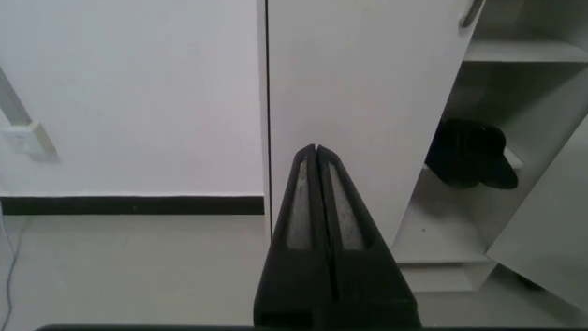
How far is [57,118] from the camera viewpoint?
0.755 metres

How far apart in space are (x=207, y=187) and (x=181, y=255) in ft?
0.676

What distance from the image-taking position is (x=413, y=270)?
2.700 feet

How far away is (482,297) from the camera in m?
0.813

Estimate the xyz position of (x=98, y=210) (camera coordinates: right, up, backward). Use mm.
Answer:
(-600, -138, -932)

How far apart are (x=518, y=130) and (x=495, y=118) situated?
75 mm

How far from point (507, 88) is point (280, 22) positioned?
580 millimetres

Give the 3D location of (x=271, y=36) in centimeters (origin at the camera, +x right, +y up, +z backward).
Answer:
(-2.7, 15.4, -36.8)

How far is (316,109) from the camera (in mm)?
437

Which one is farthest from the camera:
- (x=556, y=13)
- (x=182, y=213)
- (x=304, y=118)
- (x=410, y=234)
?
(x=182, y=213)

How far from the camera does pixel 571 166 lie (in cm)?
53.0

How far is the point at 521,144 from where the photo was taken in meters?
0.636

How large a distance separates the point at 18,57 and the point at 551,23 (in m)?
1.083

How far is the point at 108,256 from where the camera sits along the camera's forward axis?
2.814ft

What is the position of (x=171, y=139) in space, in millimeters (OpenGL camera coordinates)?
(-321, 69, -802)

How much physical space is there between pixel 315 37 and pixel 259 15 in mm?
72

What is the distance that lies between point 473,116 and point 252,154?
0.578 m

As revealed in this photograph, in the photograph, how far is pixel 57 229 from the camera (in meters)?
0.916

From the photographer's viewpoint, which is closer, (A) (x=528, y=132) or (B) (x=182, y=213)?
(A) (x=528, y=132)

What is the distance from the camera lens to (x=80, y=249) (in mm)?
870

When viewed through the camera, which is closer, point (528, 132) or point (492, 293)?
point (528, 132)

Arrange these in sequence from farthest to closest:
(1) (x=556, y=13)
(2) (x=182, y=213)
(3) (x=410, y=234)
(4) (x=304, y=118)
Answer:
(2) (x=182, y=213) → (3) (x=410, y=234) → (1) (x=556, y=13) → (4) (x=304, y=118)
